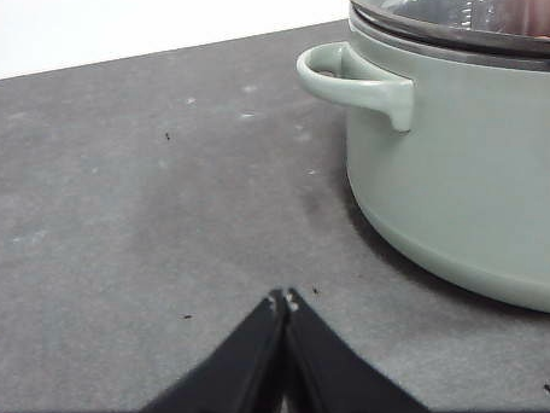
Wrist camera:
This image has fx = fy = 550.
Query: Along the camera's optical axis, how much farther is the surface at <287, 215> than the surface at <524, 380>?
1. 19.5 cm 2. 13.3 cm
Result: 2
Query: Along the camera's optical axis, how much farther is the surface at <331, 11> than the surface at <218, 254>?
1. 13.5 cm 2. 43.9 cm 3. 24.4 cm
Result: 2
Query: Along the camera's optical axis, how much farther is the surface at <36, 388> than the surface at <258, 388>?
1. 63.1 cm 2. 116.0 cm 3. 34.3 cm 4. 18.6 cm
Result: 4
Query: I need to know if the surface at <542, 300> is closer than 50 cm to the camera.
1. Yes 2. No
Result: 1
Query: Give me the direct distance from the surface at <287, 215> to the surface at <258, 388>.
1. 110.1 cm 2. 29.0 cm 3. 56.5 cm
Result: 2
